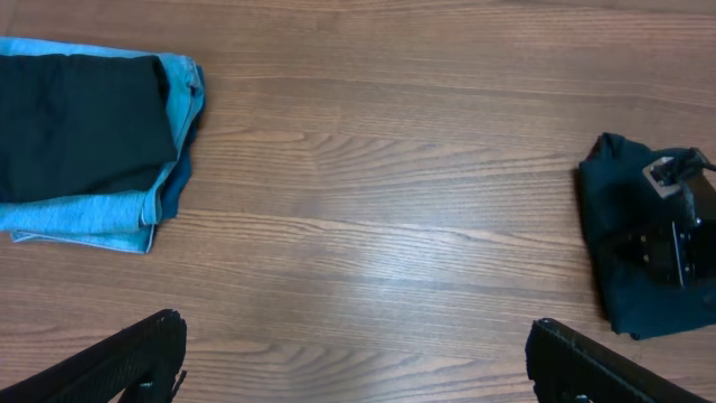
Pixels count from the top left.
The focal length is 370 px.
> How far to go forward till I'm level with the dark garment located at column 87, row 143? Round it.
12 in from the fingertips.
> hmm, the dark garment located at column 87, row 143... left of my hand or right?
I'd say left.
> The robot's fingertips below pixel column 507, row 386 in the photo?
No.
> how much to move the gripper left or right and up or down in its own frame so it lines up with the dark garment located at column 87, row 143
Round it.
You'd move 12 in to the left and 2 in down.
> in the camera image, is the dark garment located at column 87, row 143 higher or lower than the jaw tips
In the camera image, the dark garment located at column 87, row 143 appears higher than the jaw tips.
